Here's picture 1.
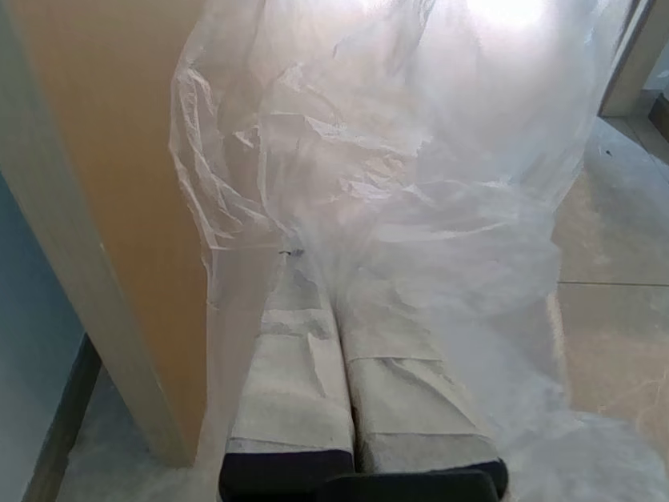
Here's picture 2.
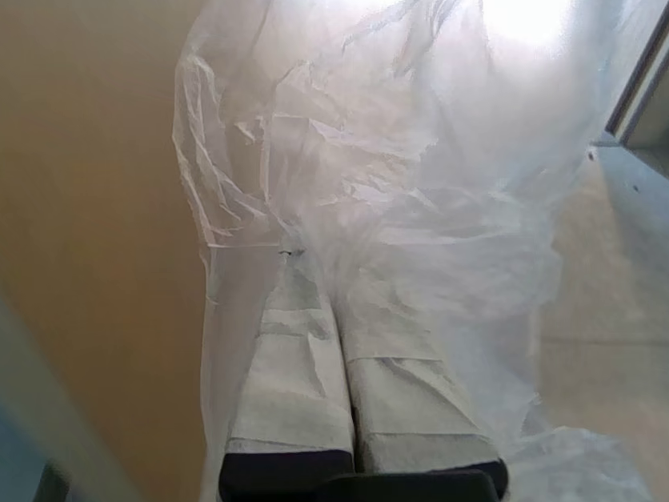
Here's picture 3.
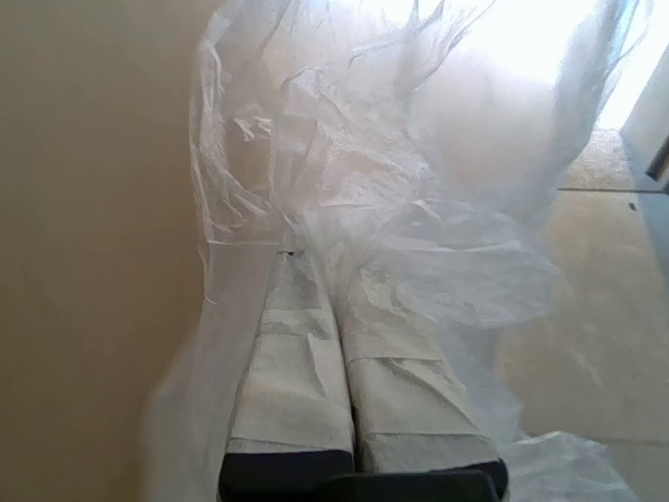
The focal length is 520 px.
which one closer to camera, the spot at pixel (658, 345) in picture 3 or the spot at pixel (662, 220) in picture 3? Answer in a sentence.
Of the spot at pixel (662, 220) in picture 3 and the spot at pixel (658, 345) in picture 3, the one nearer the lens is the spot at pixel (658, 345) in picture 3.
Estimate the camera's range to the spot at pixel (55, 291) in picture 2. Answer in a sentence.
Relative to the camera, the spot at pixel (55, 291) in picture 2 sits at a depth of 305mm.
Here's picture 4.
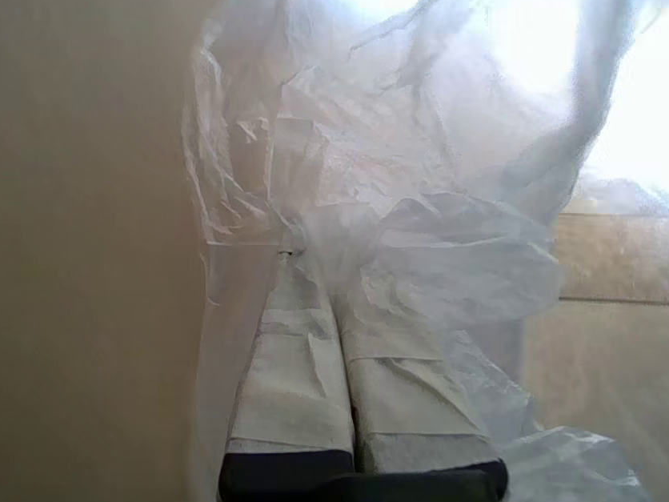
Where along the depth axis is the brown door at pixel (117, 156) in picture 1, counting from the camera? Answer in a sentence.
The brown door at pixel (117, 156) in picture 1 sits 434mm from the camera.
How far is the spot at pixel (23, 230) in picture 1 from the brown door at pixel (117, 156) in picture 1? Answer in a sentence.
The segment joining the spot at pixel (23, 230) in picture 1 and the brown door at pixel (117, 156) in picture 1 has a length of 307mm.
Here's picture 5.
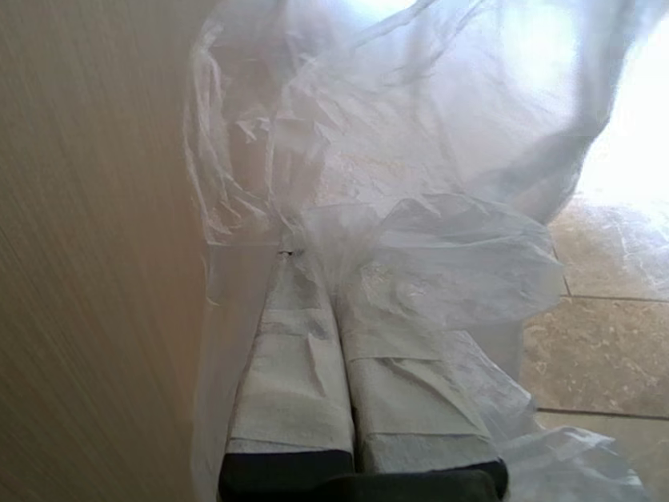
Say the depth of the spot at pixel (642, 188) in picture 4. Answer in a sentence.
The distance between the lens and the spot at pixel (642, 188) in picture 4 is 1287mm.
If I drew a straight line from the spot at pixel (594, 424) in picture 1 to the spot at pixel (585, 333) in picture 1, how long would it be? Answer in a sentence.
The direct distance between the spot at pixel (594, 424) in picture 1 and the spot at pixel (585, 333) in picture 1 works out to 181mm.
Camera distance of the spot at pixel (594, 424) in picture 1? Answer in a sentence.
The distance from the camera to the spot at pixel (594, 424) in picture 1 is 863mm.
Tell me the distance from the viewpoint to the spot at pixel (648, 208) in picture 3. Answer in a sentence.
The distance between the lens and the spot at pixel (648, 208) in picture 3 is 1239mm.
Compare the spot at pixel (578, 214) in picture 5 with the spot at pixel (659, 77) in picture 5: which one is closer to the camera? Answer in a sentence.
When the spot at pixel (578, 214) in picture 5 and the spot at pixel (659, 77) in picture 5 are compared by distance to the camera, the closer is the spot at pixel (578, 214) in picture 5.
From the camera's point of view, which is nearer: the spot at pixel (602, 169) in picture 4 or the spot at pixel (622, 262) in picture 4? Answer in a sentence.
From the camera's viewpoint, the closer of the spot at pixel (602, 169) in picture 4 and the spot at pixel (622, 262) in picture 4 is the spot at pixel (622, 262) in picture 4.
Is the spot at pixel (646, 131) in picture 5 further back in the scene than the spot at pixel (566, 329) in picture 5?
Yes
